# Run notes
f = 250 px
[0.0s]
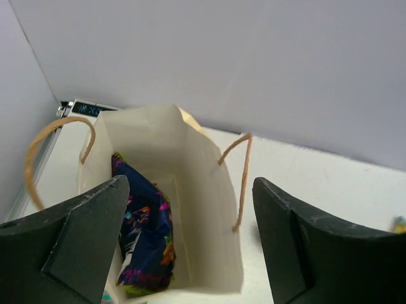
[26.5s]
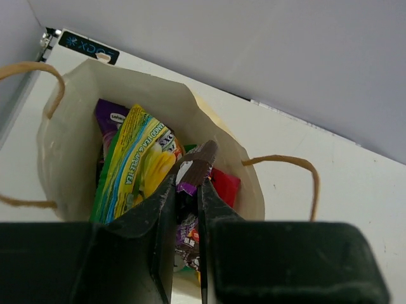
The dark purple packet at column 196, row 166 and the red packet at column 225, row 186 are 13.0 cm apart.
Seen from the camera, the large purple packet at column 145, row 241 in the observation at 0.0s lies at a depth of 29.5 cm.
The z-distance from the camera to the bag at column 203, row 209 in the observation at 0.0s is 36.5 cm.
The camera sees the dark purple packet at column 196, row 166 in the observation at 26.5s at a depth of 14.3 cm.
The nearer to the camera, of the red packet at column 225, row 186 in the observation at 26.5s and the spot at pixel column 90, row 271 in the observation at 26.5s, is the spot at pixel column 90, row 271 in the observation at 26.5s.
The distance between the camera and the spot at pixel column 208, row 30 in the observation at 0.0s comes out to 40.4 cm.
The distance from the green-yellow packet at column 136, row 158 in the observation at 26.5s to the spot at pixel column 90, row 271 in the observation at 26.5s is 18.2 cm.
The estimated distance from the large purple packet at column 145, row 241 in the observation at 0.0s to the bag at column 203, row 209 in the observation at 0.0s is 10.2 cm.
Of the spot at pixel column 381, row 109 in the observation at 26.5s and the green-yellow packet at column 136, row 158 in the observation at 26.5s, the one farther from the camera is the spot at pixel column 381, row 109 in the observation at 26.5s.
